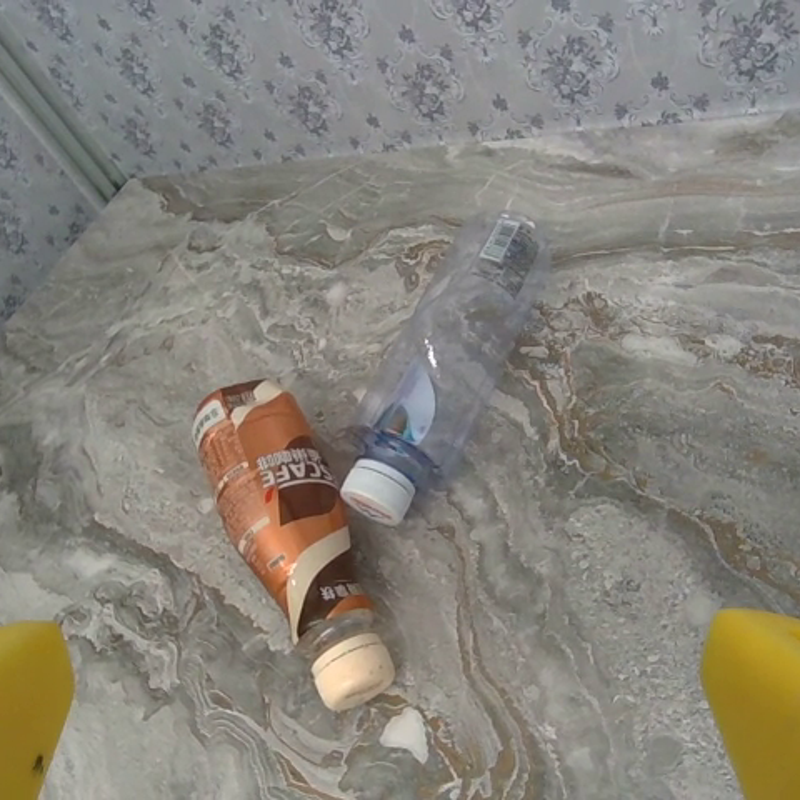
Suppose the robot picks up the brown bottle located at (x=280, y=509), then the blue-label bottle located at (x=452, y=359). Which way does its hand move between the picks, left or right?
right

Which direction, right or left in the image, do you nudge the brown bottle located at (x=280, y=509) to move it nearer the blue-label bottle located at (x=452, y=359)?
right

